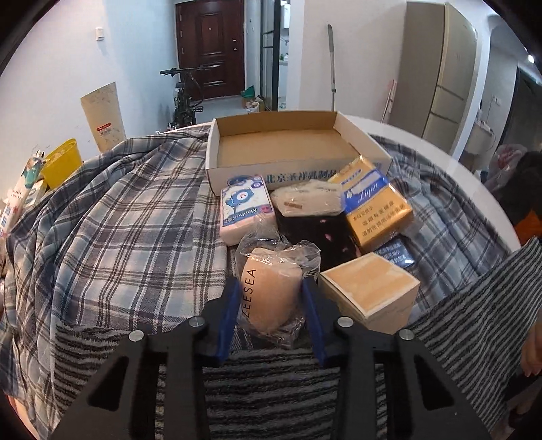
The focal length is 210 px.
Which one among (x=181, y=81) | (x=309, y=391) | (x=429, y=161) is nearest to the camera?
(x=309, y=391)

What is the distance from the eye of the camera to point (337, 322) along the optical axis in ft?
0.246

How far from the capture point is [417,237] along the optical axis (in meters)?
0.187

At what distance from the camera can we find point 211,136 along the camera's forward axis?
269 mm

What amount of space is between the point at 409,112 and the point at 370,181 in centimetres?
182.4

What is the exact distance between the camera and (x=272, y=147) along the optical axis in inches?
12.57

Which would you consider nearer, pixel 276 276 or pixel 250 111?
pixel 276 276

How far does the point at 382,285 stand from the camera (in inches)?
4.29

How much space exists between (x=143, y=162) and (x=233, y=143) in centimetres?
15.4

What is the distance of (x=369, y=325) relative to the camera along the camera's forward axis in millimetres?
95

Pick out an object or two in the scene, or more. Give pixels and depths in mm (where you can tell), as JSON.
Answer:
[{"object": "pale wrapped packet", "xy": [308, 200], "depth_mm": 163}, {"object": "dark blue pack", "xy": [395, 254], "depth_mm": 165}, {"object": "empty cardboard tray", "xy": [237, 173], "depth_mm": 219}, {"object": "tan box", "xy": [369, 288], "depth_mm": 110}, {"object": "blue-white tissue pack", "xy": [244, 206], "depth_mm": 189}, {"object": "yellow bin", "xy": [63, 162]}]

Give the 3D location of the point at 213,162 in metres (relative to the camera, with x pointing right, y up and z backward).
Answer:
(-0.073, 0.084, -0.252)

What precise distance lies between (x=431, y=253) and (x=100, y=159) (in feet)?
1.525

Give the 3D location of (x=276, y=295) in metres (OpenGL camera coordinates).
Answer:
(0.003, -0.037, -0.111)

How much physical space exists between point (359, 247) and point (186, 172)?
9.89 inches

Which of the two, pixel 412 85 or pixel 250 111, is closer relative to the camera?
pixel 412 85

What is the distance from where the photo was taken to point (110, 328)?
126mm

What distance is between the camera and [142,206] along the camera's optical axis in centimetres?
23.2
